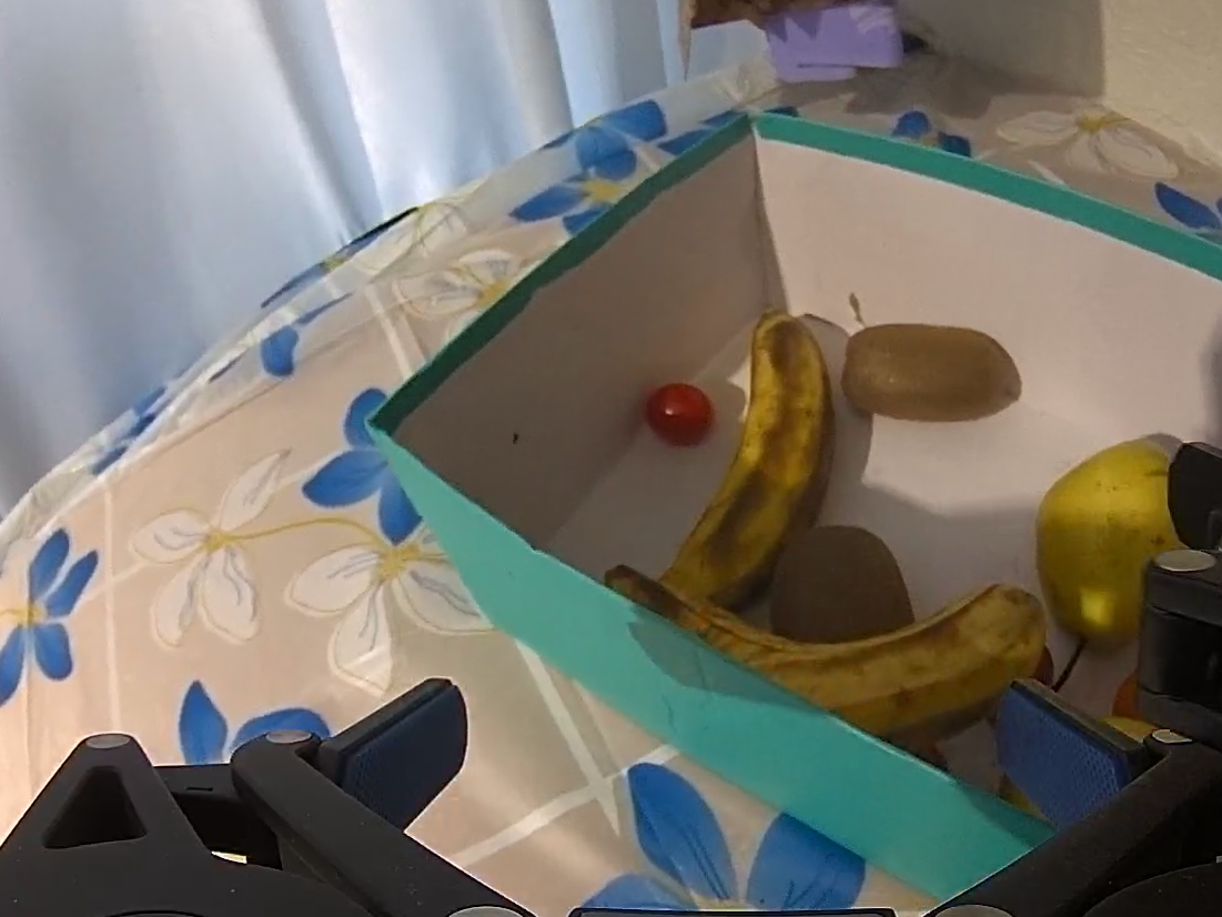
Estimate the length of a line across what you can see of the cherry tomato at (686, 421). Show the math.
Actual size ≈ 2.9 cm
Edges: (654, 389), (704, 439)
Size in the image = √((704 - 654)² + (439 - 389)²) = 71 px
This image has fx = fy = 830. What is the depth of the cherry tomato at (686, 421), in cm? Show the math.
Depth = focal length · actual size / size in the image = 830 · 2.9 / 71 = 33.9 cm
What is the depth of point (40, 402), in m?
0.405
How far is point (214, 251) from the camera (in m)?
0.460
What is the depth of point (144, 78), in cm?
35.7
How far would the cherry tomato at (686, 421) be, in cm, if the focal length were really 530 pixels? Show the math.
Depth = focal length · actual size / size in the image = 530 · 2.9 / 71 = 21.6 cm
